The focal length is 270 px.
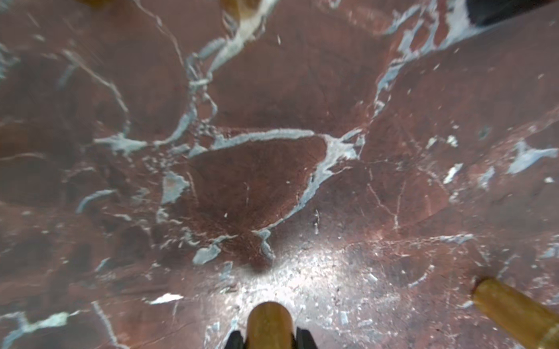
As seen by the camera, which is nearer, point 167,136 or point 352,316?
point 167,136

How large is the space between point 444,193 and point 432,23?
0.070 metres

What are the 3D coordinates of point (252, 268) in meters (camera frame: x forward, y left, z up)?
(0.123, 0.013, -0.041)

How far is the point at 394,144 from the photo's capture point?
0.402 feet

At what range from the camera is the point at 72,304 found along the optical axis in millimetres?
114

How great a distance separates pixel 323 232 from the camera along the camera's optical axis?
0.409 feet

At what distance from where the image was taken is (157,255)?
0.116m

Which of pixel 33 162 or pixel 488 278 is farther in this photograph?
pixel 488 278

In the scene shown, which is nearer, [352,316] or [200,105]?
[200,105]

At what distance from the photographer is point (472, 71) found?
0.122 meters

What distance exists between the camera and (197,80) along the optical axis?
0.354ft

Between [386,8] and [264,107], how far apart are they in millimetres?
61

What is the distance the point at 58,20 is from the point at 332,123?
111 mm

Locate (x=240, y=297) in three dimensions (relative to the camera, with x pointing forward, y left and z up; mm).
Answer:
(124, 19, -55)

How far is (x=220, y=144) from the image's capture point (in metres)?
0.113

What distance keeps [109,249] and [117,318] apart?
32 mm

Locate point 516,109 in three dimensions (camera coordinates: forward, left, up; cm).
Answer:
(12.8, -10.7, 2.7)

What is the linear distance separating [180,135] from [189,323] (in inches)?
3.26

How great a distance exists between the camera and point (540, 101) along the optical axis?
0.129m

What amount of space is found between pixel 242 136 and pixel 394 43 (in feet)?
0.238

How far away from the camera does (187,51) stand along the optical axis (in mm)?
106
